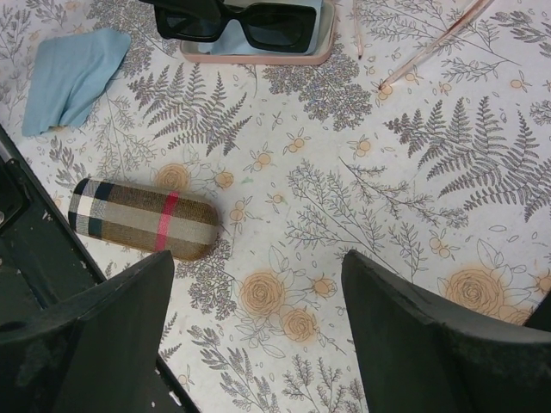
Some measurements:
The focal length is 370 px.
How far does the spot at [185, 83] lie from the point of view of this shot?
about 40.4cm
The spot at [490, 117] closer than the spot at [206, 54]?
yes
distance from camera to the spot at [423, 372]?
about 7.7cm
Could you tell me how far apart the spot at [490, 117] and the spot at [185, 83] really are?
about 30.0cm
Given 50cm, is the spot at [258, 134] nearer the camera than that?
yes
